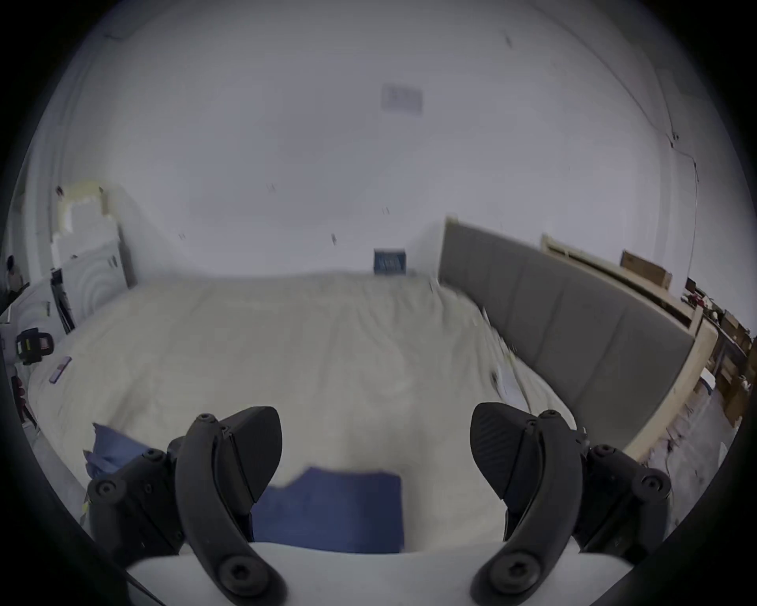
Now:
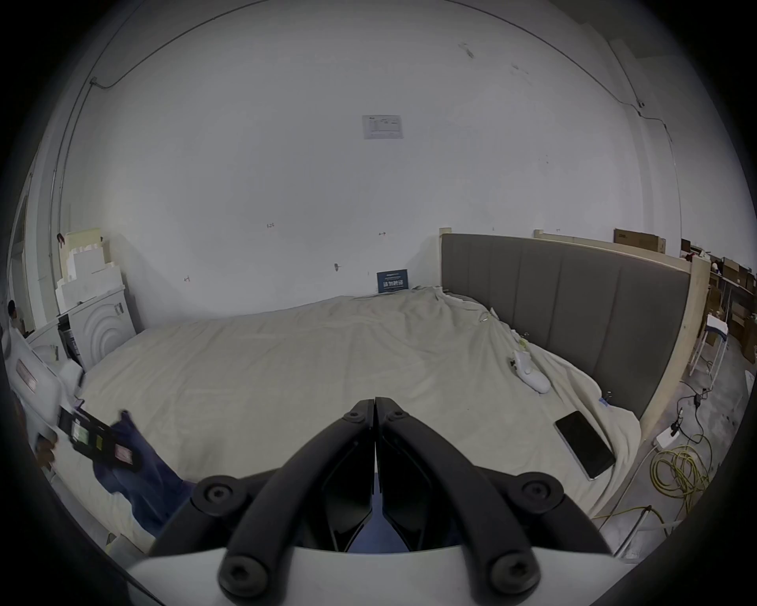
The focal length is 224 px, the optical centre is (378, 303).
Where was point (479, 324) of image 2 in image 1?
[469, 327]
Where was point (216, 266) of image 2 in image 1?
[212, 226]
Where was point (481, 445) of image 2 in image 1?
[445, 458]
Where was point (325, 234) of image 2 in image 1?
[326, 205]
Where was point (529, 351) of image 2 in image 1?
[514, 367]
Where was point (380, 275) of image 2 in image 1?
[377, 253]
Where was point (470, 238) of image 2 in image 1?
[476, 233]
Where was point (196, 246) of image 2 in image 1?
[194, 204]
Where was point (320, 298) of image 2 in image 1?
[313, 269]
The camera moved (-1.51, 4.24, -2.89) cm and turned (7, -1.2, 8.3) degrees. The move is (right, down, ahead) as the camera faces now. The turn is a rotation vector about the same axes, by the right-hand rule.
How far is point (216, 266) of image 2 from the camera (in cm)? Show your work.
Same point in image 1: (212, 226)
Lens distortion: too large to triangulate
Depth by eye ≈ 107.7 cm
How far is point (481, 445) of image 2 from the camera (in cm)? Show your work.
Same point in image 1: (445, 458)
Lens distortion: too large to triangulate
Depth by eye ≈ 31.1 cm
